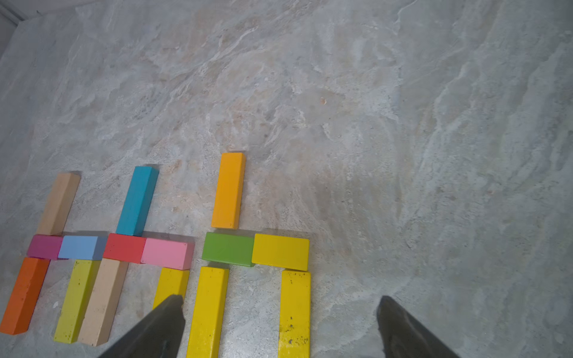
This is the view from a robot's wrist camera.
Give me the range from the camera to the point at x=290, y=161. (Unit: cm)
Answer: The depth is 25.6 cm.
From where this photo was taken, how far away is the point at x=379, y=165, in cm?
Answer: Approximately 23.0 cm.
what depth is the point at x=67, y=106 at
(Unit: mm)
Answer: Roughly 386 mm.
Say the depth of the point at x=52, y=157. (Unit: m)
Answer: Roughly 0.357 m from the viewpoint.
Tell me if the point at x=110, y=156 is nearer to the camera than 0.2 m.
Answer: no
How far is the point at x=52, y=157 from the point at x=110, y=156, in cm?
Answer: About 13.4 cm, straight-line.
